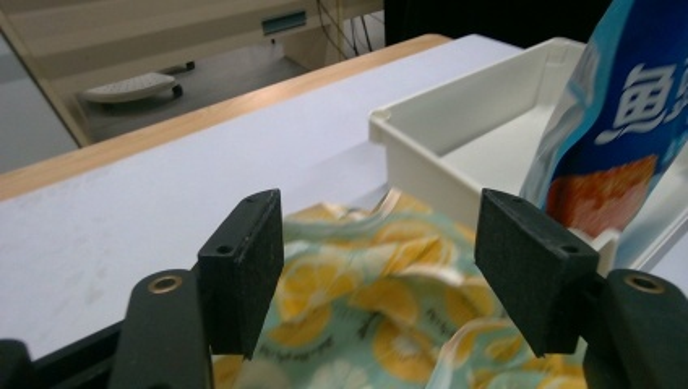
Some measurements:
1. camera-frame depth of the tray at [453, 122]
The estimated depth of the tray at [453, 122] from the camera is 36.9 centimeters.
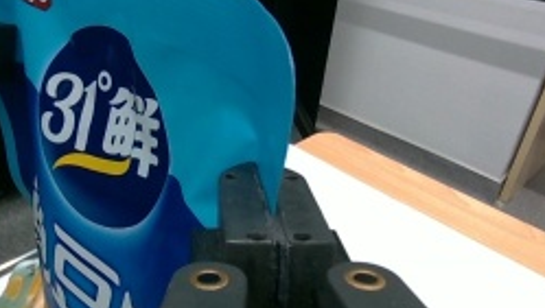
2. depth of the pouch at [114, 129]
The estimated depth of the pouch at [114, 129] from the camera is 15.6 centimeters.
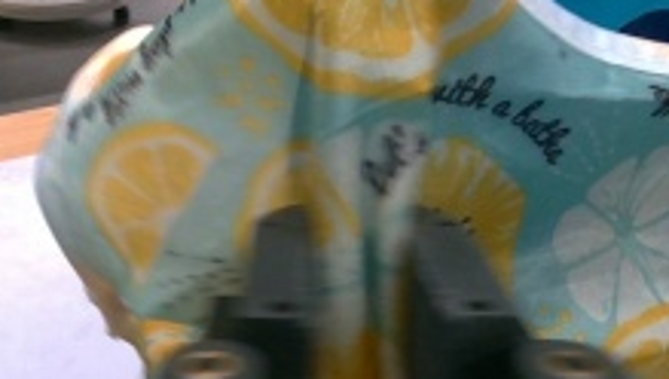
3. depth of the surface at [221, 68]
The estimated depth of the surface at [221, 68] from the camera is 11.0 centimeters.
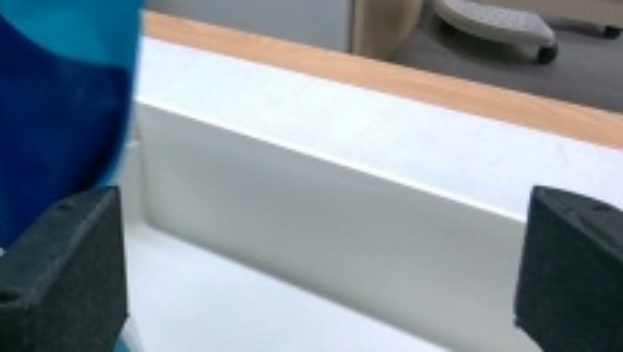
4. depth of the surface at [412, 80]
The estimated depth of the surface at [412, 80] from the camera is 56.8 centimeters.
